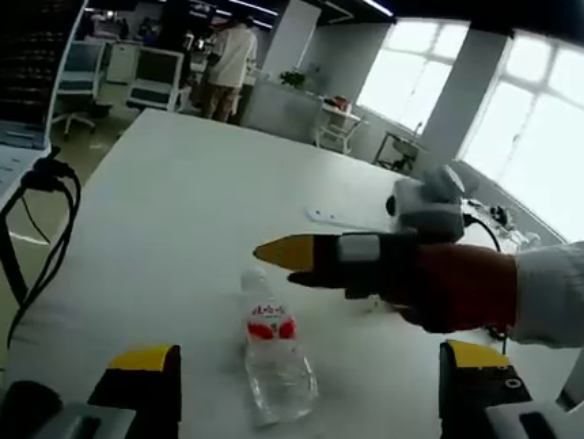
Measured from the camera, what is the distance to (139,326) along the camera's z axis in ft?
0.818

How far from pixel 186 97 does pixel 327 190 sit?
2.232 metres

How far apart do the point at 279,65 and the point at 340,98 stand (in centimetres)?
233.1

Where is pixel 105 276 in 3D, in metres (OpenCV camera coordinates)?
(-0.221, 0.066, 0.281)

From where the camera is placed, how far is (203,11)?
8.267 ft

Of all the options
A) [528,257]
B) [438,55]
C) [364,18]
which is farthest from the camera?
[364,18]

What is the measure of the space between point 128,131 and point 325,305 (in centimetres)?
66.9

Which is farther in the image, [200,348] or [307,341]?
[307,341]

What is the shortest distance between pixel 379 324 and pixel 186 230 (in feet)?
1.041

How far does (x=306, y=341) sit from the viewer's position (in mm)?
315

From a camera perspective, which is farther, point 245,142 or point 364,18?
point 364,18

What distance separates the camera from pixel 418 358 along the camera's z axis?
34.0 cm

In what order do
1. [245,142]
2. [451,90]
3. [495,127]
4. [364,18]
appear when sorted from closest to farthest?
[245,142], [495,127], [451,90], [364,18]

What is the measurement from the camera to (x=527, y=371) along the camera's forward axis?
0.358m

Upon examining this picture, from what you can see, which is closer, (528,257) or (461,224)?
(528,257)

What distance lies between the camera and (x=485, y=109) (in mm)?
2392

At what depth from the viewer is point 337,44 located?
209.77 inches

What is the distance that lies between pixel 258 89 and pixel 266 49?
4506mm

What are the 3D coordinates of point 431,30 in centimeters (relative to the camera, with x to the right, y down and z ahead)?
(195.5, -274.7, 310.8)

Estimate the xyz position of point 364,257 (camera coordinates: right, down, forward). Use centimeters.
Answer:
(5.5, 2.9, 21.3)

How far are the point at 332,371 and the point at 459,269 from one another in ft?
0.594

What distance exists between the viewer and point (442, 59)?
295.7cm

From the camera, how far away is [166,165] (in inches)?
22.38
